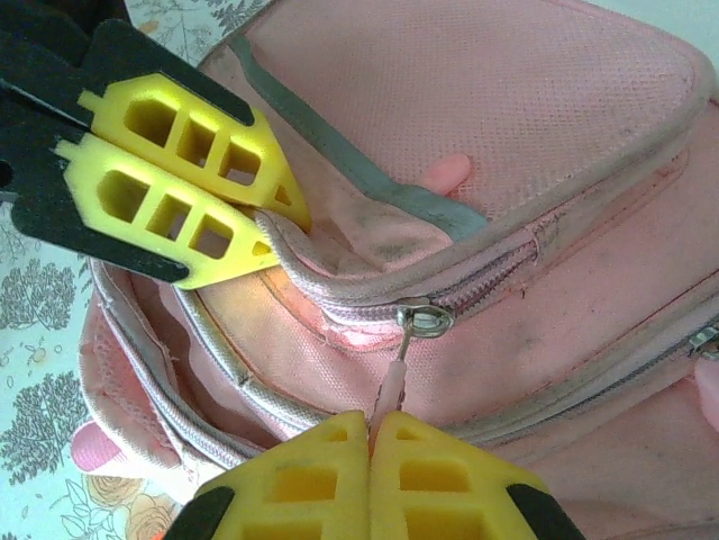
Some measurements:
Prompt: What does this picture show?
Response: Two yellow and black grippers are handling a worn pink backpack, with one of them holding a zipper pull.

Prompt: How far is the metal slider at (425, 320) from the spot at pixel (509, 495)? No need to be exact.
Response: 53 mm.

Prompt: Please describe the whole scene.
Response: A pink backpack with gray trim and some dark smudges lies on a surface covered in a leaf and flower print. One yellow and black gripper pinches the edge of a pocket at the left, while another at the bottom holds the pull of that pocket's zipper.

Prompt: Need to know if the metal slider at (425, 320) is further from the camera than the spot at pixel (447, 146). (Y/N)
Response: N.

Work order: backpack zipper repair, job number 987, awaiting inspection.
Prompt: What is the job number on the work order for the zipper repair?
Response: The job number is 987.

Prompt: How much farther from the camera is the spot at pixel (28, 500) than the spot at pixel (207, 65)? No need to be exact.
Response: 35 mm.

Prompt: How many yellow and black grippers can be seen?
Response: There are two yellow and black grippers.

